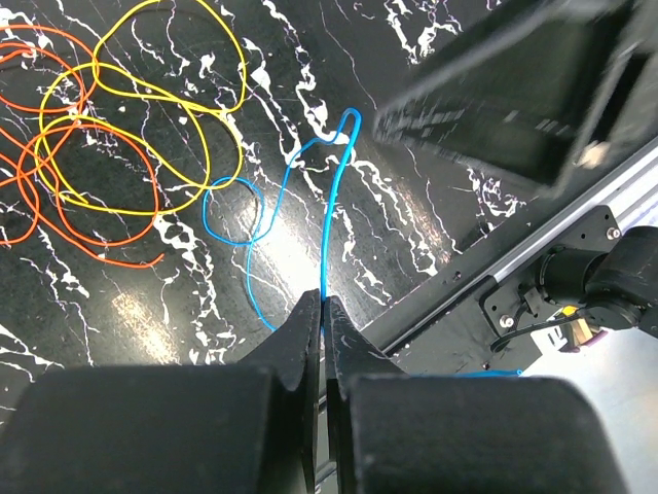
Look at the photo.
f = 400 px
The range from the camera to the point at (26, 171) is 32cm.
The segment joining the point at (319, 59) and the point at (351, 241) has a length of 17cm.
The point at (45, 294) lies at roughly 33cm from the camera.
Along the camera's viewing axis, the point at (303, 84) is 37cm out.
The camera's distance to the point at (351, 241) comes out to 40cm.
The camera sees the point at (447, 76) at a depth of 16cm.
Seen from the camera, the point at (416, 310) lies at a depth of 43cm.
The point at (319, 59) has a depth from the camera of 37cm.
